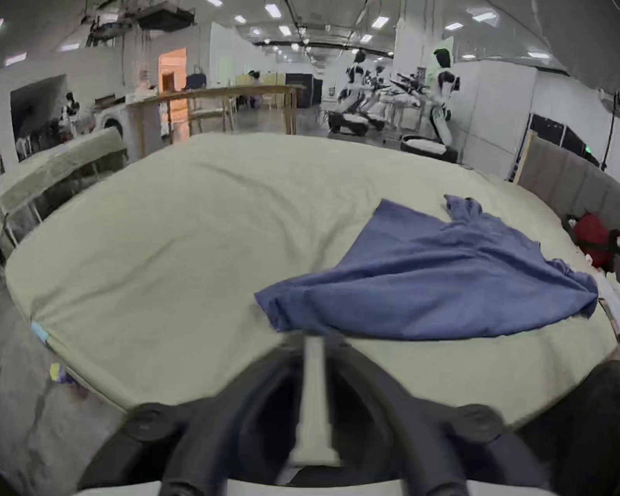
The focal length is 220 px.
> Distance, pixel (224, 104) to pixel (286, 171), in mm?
It's about 2607 mm.
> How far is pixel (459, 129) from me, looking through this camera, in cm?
Its depth is about 261.1 cm.
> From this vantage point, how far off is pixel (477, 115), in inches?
Depth: 86.1 in.
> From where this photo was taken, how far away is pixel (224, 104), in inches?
I'd say 91.3 in.
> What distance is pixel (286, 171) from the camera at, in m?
Roughly 0.573 m.
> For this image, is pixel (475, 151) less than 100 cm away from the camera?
No
